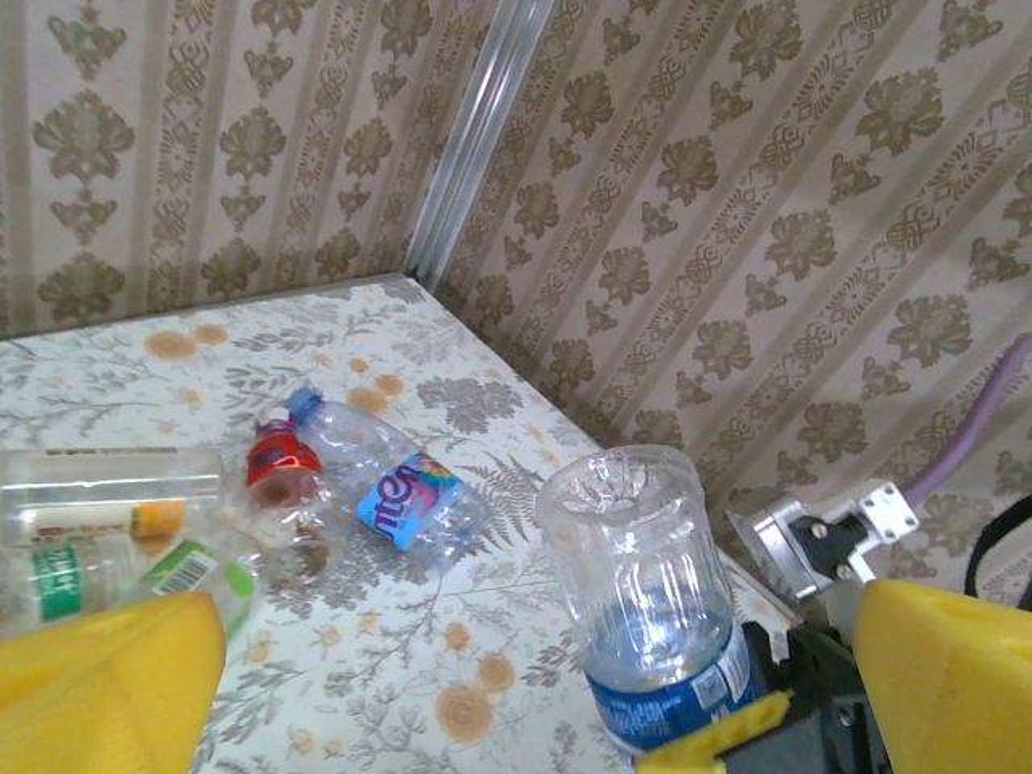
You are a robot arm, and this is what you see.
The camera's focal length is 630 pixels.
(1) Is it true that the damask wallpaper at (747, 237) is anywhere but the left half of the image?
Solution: yes
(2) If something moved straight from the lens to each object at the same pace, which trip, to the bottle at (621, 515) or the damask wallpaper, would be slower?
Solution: the damask wallpaper
